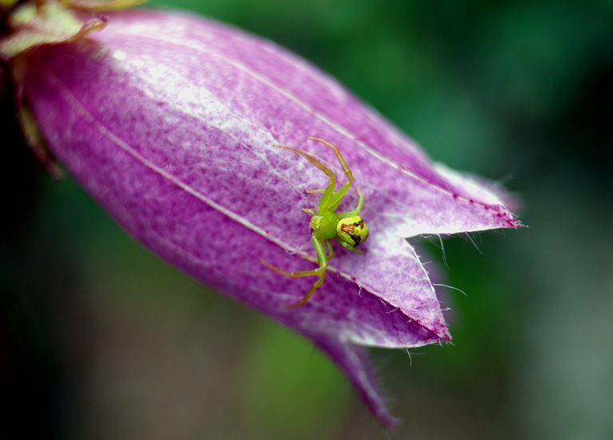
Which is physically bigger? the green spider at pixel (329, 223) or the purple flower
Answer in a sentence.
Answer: Comparing the green spider at pixel (329, 223) with the purple flower by longest dimension, the larger is the purple flower.
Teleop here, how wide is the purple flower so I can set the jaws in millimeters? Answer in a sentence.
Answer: The real-world width of the purple flower is close to 24 millimetres.
